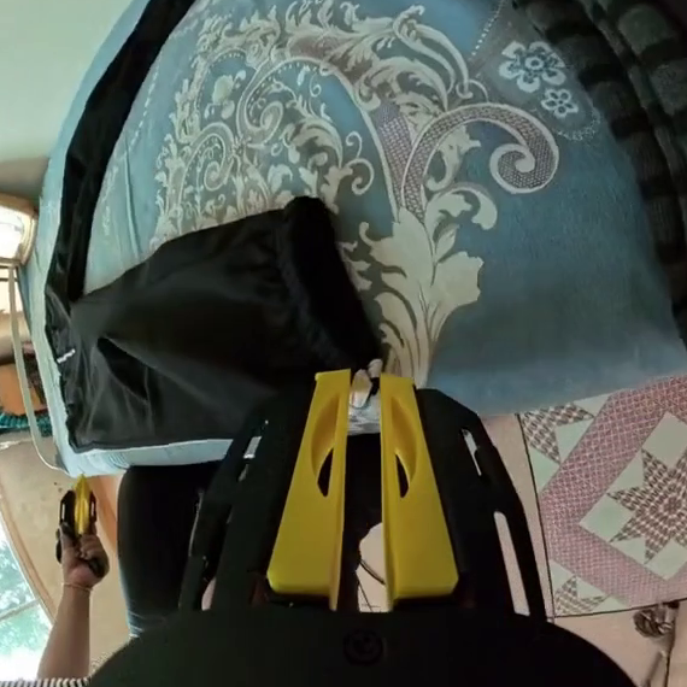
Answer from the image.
How much distance separates the camera from the spot at pixel (107, 374), in inches? Digits only.
17
How much distance separates the camera from the spot at pixel (567, 514), in inches? Digits only.
22
How much distance separates the camera from the spot at pixel (121, 200), in inches? Digits only.
16
